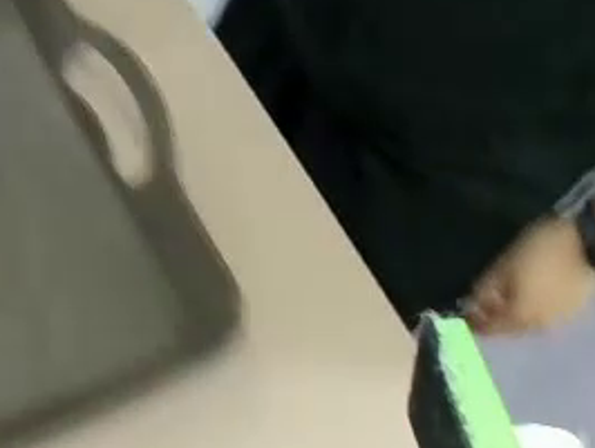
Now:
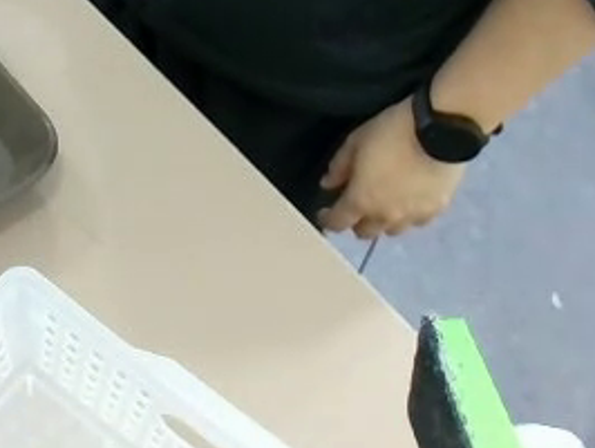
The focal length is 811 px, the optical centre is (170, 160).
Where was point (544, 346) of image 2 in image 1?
out of view
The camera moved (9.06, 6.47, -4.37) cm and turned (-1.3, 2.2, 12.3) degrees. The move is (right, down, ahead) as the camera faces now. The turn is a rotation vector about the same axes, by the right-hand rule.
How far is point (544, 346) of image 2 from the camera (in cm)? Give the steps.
Same point in image 1: out of view, so can't triangulate
Estimated depth ≈ 142.7 cm
